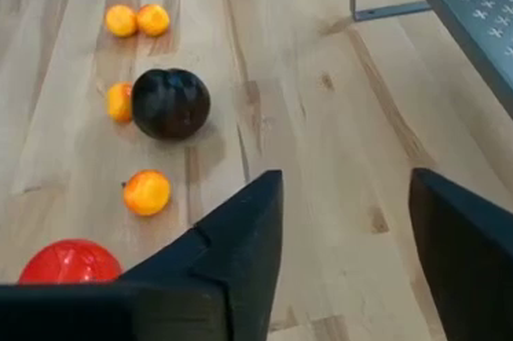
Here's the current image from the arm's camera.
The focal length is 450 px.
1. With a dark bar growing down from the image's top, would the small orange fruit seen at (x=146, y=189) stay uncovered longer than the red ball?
No
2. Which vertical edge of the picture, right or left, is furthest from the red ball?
Right
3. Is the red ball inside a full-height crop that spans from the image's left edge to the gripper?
Yes
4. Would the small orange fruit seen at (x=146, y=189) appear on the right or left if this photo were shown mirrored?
Right
